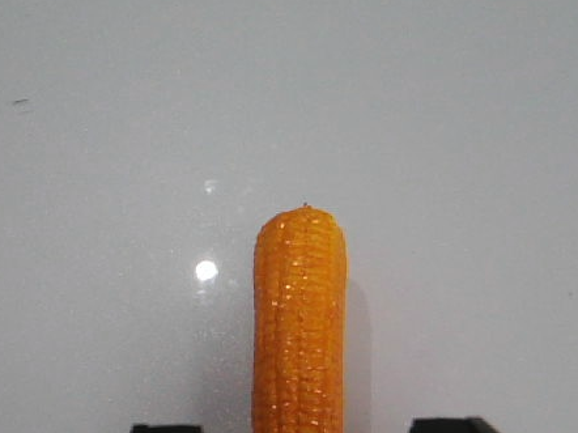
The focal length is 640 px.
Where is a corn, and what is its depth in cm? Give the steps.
Pixel: (301, 245)
Endpoints: (254, 356), (342, 356)
Apparent size = 342 - 254 = 88 px
Real size ≈ 3.8 cm
Distance = focal length * real size / apparent size = 640 * 3.8 / 88 = 27.6 cm
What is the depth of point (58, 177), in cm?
37.8
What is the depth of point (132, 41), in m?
0.426
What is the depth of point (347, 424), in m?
0.298
